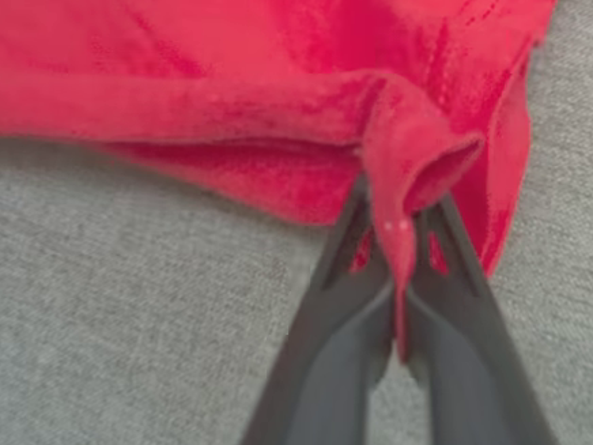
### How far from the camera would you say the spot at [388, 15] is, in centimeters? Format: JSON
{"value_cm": 15.0}

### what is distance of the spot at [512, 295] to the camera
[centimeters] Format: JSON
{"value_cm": 14.0}

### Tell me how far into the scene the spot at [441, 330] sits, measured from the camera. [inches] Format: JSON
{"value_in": 3.0}

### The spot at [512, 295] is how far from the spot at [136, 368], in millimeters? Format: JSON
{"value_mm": 86}

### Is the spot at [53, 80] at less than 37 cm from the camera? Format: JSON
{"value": true}

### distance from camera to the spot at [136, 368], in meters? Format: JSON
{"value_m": 0.164}

